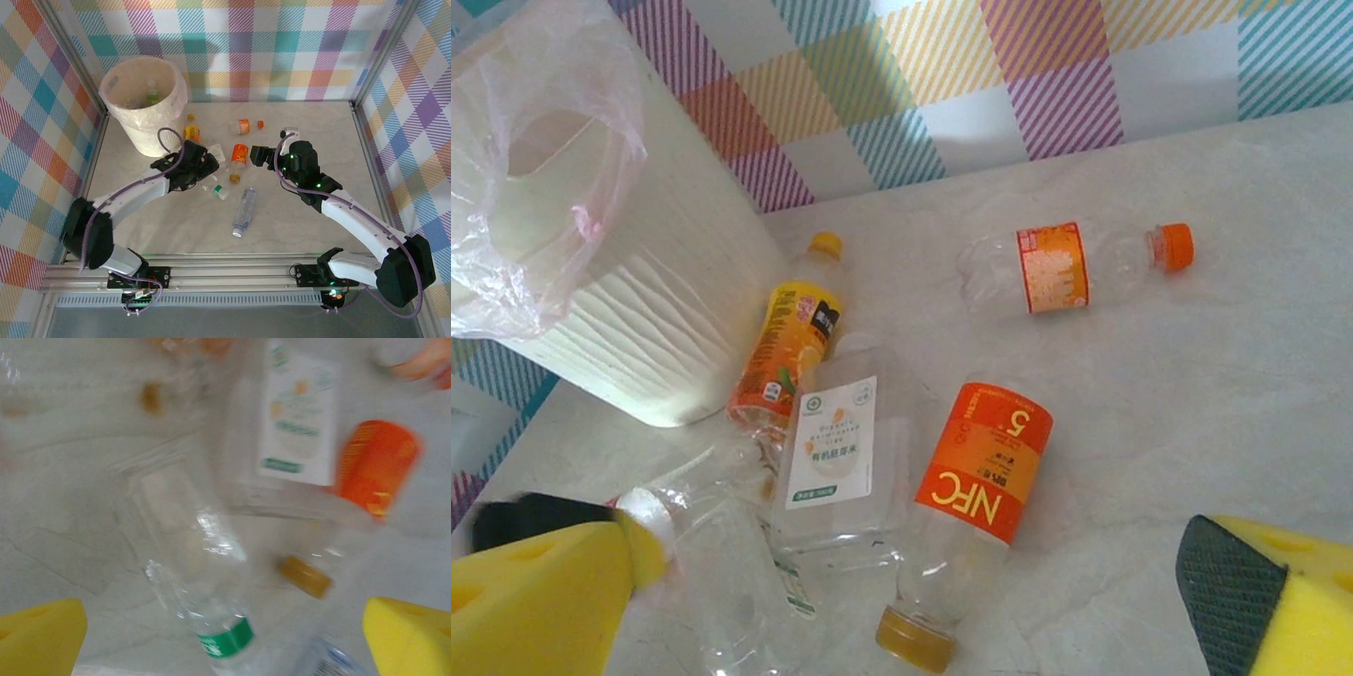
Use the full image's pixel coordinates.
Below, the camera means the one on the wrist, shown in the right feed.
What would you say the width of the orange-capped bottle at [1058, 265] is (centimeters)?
5.7 centimeters, roughly.
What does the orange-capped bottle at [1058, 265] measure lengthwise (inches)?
Maybe 6.0 inches.
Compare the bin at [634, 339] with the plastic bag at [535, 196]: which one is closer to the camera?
The plastic bag.
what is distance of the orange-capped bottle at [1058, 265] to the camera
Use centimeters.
Around 36.9 centimeters.
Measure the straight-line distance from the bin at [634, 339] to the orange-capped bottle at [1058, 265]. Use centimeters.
Straight line: 31.8 centimeters.
